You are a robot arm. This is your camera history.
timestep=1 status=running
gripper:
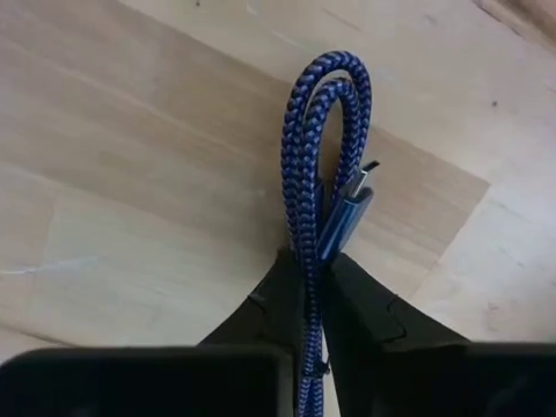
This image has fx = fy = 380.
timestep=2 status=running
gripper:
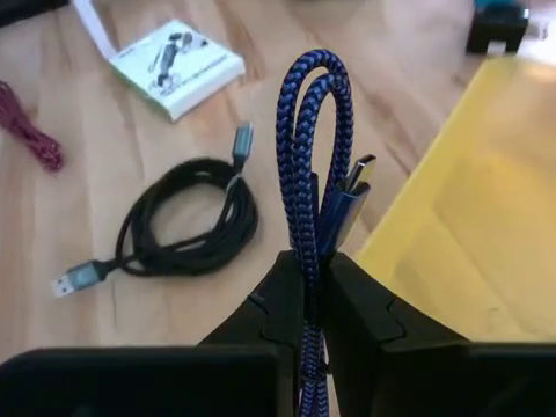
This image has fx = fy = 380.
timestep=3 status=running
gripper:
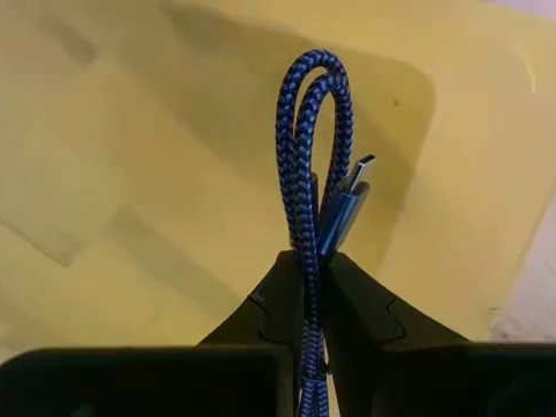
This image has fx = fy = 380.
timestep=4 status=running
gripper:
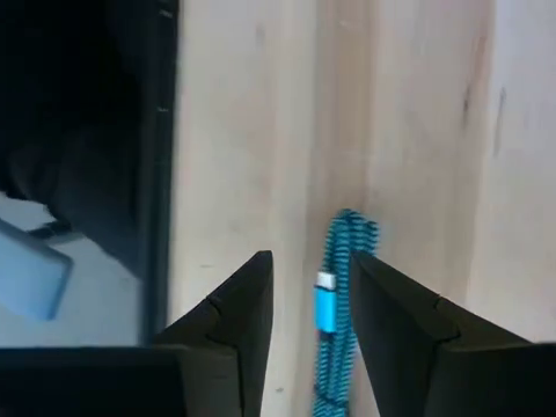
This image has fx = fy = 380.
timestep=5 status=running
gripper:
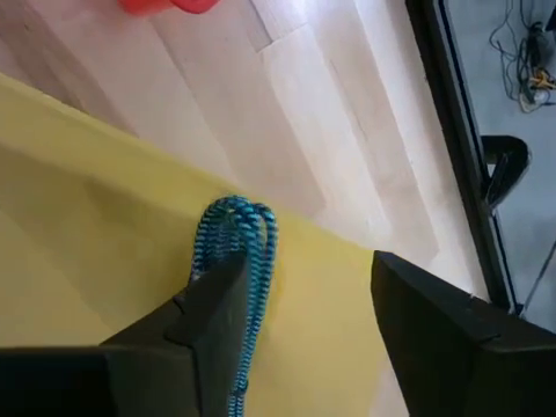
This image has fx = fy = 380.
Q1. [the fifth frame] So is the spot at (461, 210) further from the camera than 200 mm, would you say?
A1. Yes

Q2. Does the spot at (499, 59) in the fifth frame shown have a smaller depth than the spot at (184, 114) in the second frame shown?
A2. No

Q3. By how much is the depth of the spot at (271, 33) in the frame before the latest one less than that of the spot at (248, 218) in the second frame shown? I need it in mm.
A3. 74 mm

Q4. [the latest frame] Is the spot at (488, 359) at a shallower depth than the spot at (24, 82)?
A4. Yes

